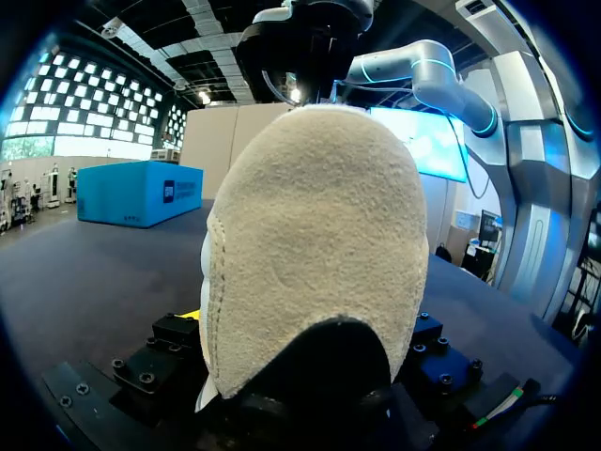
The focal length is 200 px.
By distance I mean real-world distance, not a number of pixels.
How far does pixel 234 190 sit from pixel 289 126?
23 millimetres

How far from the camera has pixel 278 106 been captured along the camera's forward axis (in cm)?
204.3

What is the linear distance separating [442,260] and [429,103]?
0.374 m

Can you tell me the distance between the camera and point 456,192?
7.258 feet

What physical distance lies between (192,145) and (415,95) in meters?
2.692

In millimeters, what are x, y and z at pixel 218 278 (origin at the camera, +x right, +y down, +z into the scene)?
(-22, 13, 49)

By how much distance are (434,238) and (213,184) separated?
3012 millimetres

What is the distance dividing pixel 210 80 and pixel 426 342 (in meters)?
6.309

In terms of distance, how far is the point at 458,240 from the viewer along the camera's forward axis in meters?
2.052

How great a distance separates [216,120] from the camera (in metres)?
2.152

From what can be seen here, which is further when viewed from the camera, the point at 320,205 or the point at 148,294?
the point at 148,294

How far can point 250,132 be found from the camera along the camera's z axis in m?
2.165

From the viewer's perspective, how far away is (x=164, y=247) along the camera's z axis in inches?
10.06

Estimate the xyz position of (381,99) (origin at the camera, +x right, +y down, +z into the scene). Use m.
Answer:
(1.947, -3.077, 3.630)

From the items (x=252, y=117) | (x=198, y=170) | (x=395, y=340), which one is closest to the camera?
(x=395, y=340)

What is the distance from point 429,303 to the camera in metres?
0.180

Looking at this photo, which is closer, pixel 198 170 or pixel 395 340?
pixel 395 340

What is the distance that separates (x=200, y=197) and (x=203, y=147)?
2.075 m

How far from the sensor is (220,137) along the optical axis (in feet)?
7.242

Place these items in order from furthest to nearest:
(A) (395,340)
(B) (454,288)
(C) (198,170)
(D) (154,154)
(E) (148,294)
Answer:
(D) (154,154) → (C) (198,170) → (B) (454,288) → (E) (148,294) → (A) (395,340)

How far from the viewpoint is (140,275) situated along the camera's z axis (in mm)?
164

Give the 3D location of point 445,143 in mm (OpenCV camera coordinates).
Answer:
(1366, -808, 1344)

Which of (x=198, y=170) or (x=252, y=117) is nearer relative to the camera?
(x=198, y=170)
